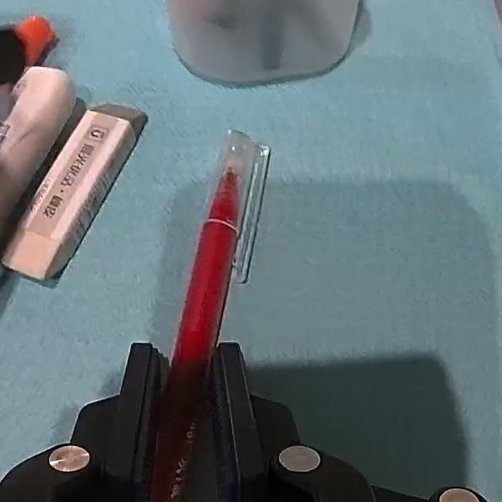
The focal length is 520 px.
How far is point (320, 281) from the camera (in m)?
0.136
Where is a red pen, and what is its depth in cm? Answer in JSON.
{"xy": [209, 264], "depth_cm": 13.7}
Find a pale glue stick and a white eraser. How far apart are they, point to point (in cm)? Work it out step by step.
Pale glue stick: at (19, 146), depth ≈ 14.5 cm
White eraser: at (78, 193), depth ≈ 14.4 cm
Offset across the image ≈ 2.3 cm
Depth offset = 14.5 - 14.4 = 0.1 cm
Distance = √(offset across the image² + depth offset²) = √(2.3² + 0.1²) = 2.3 cm
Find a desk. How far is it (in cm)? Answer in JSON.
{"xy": [450, 121], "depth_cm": 15.8}
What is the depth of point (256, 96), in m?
0.169
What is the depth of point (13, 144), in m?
0.146
